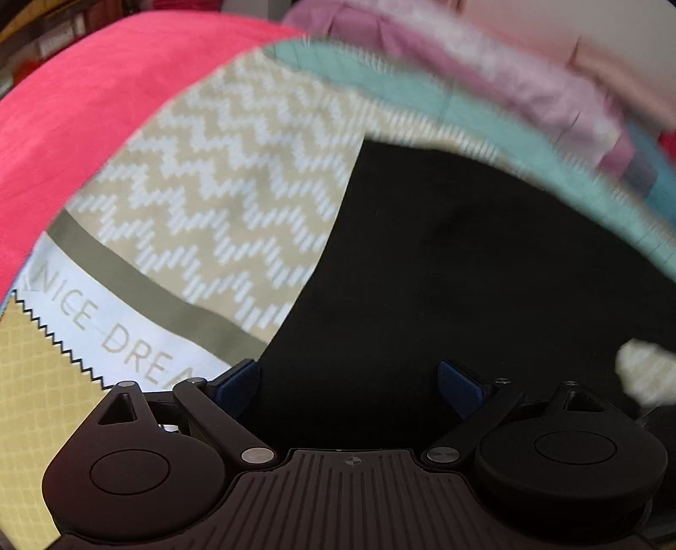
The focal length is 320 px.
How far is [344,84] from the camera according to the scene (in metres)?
0.30

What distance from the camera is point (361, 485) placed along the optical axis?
0.05 meters

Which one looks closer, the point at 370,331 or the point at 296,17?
the point at 370,331

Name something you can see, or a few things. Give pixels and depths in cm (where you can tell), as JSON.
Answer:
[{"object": "coral-pink blanket", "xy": [85, 105]}, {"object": "patterned bedspread", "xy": [220, 186], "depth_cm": 20.9}, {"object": "teal band", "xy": [402, 88]}]

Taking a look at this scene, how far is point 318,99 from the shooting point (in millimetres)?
276

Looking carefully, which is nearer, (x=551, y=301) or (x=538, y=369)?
(x=538, y=369)

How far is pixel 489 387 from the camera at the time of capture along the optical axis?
0.10m

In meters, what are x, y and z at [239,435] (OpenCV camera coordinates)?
(-0.028, 0.038, 0.070)

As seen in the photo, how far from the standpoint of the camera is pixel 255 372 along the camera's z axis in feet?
0.44

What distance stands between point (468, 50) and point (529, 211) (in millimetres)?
666

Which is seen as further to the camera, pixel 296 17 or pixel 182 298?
pixel 296 17

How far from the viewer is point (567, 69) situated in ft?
2.30

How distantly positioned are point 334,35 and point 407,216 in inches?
30.31

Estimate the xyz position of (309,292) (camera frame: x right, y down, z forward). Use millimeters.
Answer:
(-25, 4, 192)

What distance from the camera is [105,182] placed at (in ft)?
0.57

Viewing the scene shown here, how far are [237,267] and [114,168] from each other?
0.14 m

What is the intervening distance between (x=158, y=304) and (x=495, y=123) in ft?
1.24

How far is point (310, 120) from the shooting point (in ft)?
0.86
